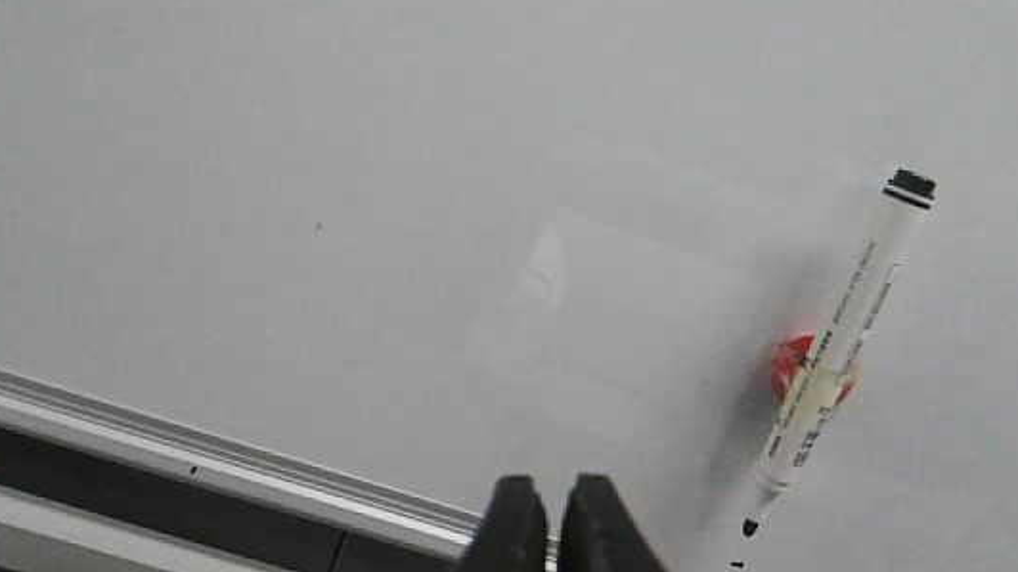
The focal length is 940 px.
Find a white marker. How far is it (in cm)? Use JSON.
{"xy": [810, 404], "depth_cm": 31.2}
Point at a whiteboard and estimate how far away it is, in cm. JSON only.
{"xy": [431, 178], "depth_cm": 30.7}
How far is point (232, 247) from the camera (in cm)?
31.0
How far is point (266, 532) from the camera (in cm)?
34.6
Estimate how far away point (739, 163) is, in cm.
31.2
